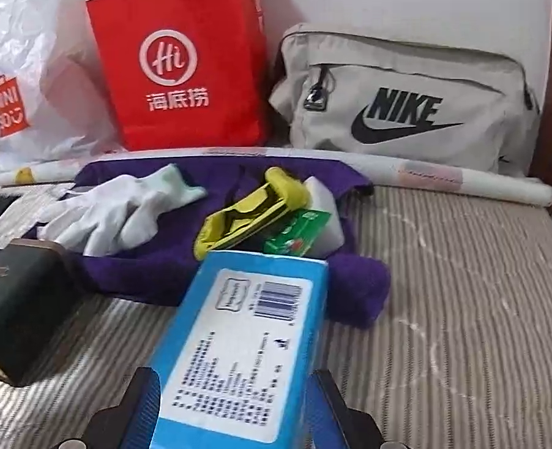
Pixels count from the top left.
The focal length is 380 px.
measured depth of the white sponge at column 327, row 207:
31.6 cm
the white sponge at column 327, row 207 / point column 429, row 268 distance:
12.0 cm
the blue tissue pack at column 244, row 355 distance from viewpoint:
19.8 cm
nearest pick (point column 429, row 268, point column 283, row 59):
point column 429, row 268
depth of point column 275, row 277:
24.8 cm
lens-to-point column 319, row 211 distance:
29.9 cm
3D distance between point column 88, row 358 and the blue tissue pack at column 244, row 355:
15.5 cm
